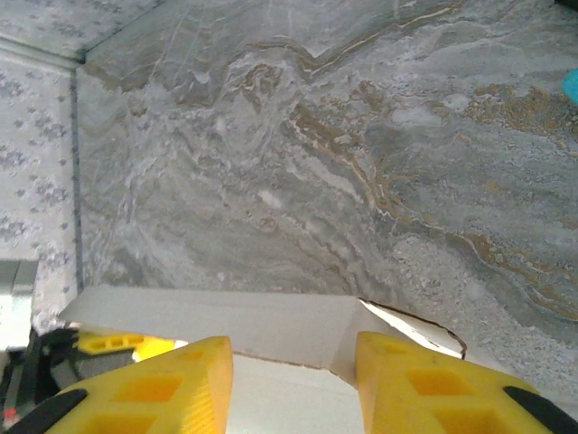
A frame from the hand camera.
camera depth of pixel <154, 394>	7.3 cm.
camera depth of pixel <410, 250>	27.6 cm.
camera depth of pixel <171, 94>	45.5 cm.
camera depth of pixel <252, 207>	37.5 cm.
camera depth of pixel <371, 248>	29.6 cm.
camera depth of pixel <145, 250>	49.8 cm.
pixel <103, 206> depth	56.9 cm.
